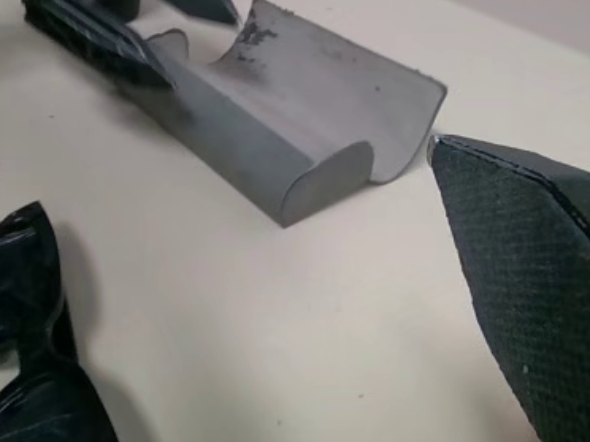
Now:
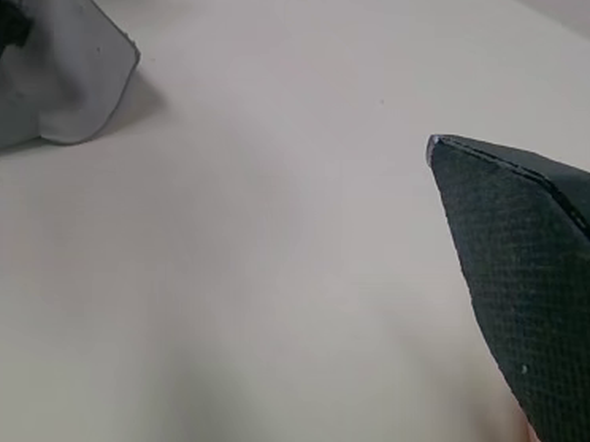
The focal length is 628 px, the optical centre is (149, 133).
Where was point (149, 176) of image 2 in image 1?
[124, 240]
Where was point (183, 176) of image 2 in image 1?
[160, 235]
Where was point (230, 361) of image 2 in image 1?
out of view
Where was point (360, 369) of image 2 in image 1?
[375, 435]
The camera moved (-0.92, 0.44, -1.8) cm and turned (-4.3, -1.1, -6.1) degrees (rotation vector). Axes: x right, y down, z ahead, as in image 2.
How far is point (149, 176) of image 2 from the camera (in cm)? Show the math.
Match in image 1: (124, 240)
Lens distortion: small
Corrected for the turn = (124, 240) rotated by (4.3, 1.1, 6.1) degrees = (128, 189)
Shift in x = 128 − 149 = -21 px
Pixels from centre = 128 − 149 = -21 px
Depth = (focal length × move right − pixels from centre × move ahead) ÷ shift = (628 × (-0.92) − (-21) × (-1.8)) ÷ (-21) = (-577.76 − 37.8) ÷ (-21) = -615.56 ÷ (-21) = 29.3 cm
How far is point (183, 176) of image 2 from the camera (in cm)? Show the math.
Match in image 1: (160, 235)
Lens distortion: small
Corrected for the turn = (160, 235) rotated by (4.3, 1.1, 6.1) degrees = (164, 188)
Shift in x = 164 − 183 = -19 px
Pixels from centre = 164 − 149 = 15 px
Depth = (focal length × move right − pixels from centre × move ahead) ÷ shift = (628 × (-0.92) − 15 × (-1.8)) ÷ (-19) = (-577.76 − (-27)) ÷ (-19) = -550.76 ÷ (-19) = 29.0 cm
